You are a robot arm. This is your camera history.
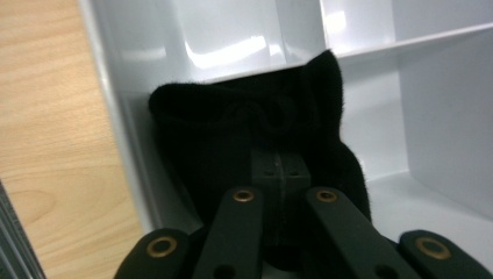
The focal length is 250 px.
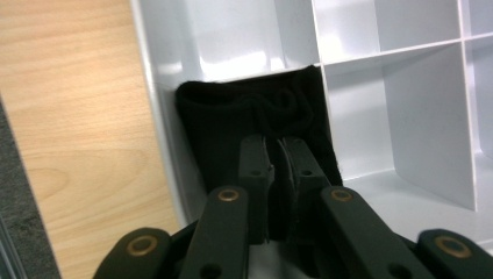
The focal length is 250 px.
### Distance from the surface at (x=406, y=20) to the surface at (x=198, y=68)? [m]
Around 0.115 m.

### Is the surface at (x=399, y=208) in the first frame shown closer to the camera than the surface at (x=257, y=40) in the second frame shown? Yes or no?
Yes.

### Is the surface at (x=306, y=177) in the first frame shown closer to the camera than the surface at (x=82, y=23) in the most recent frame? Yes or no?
Yes.

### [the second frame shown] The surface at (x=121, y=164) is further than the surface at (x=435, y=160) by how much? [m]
Around 0.023 m.

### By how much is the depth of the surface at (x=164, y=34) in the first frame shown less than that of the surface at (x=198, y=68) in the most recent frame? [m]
0.024 m.

